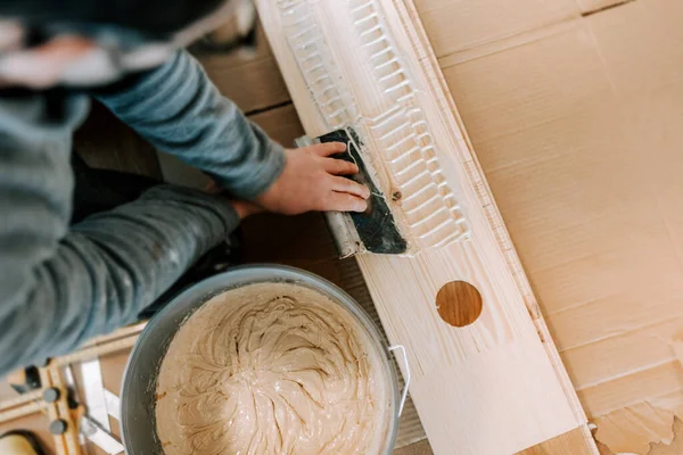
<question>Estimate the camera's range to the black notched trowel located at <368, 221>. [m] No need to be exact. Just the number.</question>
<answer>0.87</answer>
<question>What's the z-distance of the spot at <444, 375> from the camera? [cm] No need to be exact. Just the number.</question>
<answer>90</answer>
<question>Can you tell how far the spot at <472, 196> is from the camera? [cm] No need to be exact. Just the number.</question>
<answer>90</answer>
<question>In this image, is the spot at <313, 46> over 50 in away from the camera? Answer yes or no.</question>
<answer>No.</answer>
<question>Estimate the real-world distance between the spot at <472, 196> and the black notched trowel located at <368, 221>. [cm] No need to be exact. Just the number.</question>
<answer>15</answer>
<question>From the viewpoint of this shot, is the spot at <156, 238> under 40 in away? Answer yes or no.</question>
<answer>Yes.</answer>
